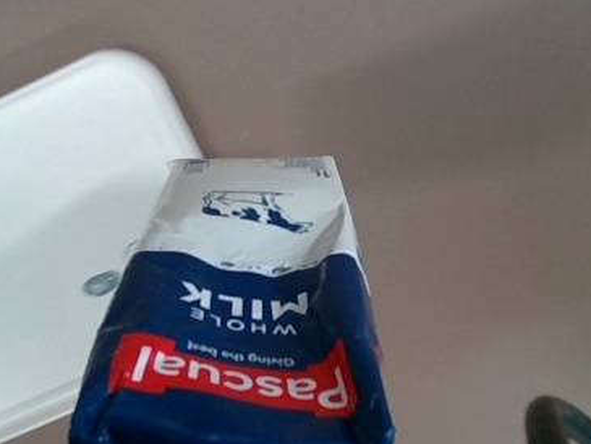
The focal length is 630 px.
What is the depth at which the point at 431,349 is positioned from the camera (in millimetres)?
493

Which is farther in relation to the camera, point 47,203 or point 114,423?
point 47,203

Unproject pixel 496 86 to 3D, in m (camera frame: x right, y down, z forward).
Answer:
(0.134, -0.090, 0.424)

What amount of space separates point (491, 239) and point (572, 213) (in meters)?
0.06

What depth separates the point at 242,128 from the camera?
413 mm

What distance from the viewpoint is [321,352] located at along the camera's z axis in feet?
0.48

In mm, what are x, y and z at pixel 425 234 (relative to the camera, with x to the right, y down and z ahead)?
(94, 9, 457)

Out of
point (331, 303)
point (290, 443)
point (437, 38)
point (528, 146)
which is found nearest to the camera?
point (290, 443)

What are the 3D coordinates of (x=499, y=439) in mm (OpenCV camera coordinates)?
(176, 189, 537)

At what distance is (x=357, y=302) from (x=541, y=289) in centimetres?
36.7

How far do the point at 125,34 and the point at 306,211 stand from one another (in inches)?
8.65

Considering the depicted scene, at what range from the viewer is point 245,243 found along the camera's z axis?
0.20m

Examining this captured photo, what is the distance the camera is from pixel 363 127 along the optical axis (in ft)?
1.39

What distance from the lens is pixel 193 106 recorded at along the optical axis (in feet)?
1.32

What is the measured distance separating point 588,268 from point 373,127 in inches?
8.24

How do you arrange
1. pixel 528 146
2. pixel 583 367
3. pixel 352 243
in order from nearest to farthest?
pixel 352 243 < pixel 528 146 < pixel 583 367

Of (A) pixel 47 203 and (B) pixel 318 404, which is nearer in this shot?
(B) pixel 318 404

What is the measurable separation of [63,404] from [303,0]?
0.34 m

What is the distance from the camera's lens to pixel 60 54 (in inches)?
15.04

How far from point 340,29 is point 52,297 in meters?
0.27

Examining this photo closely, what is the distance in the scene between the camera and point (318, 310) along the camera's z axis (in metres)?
0.16

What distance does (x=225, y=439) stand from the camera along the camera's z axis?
0.11 meters

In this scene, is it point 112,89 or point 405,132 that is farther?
point 405,132
